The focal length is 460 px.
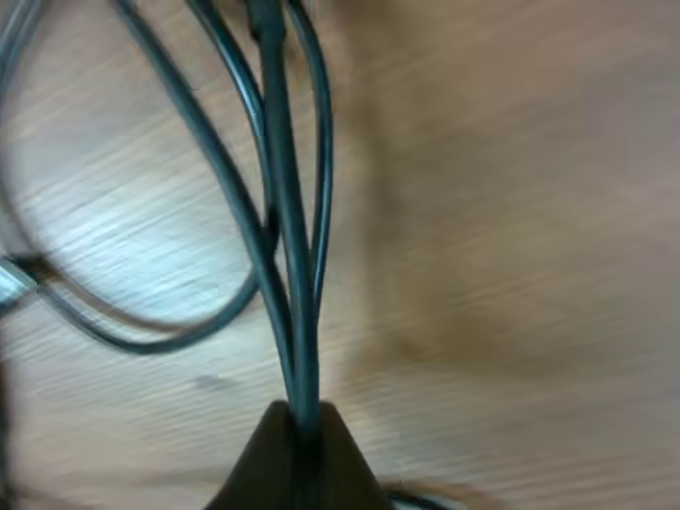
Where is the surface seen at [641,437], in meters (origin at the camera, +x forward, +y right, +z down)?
(0.099, 0.062, 0.038)

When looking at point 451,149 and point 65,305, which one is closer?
point 451,149

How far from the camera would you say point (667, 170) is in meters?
0.092

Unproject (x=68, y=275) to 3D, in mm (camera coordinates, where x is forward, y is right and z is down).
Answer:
(127, -79, 6)

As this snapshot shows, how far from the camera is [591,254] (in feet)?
0.317

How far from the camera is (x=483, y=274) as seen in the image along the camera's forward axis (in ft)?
0.334

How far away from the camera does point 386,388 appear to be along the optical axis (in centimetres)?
11.0

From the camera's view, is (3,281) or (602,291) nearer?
(602,291)

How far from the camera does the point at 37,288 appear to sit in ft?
0.428

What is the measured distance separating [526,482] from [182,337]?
0.090 m

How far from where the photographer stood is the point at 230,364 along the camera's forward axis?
119mm

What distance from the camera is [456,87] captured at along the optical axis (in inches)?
3.86

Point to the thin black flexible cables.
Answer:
(282, 242)

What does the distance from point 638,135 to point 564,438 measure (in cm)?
6.4

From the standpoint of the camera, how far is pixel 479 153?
0.099m

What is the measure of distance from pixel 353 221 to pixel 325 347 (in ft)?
0.103

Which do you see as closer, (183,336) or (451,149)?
(451,149)

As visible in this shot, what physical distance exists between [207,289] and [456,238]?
0.207 feet
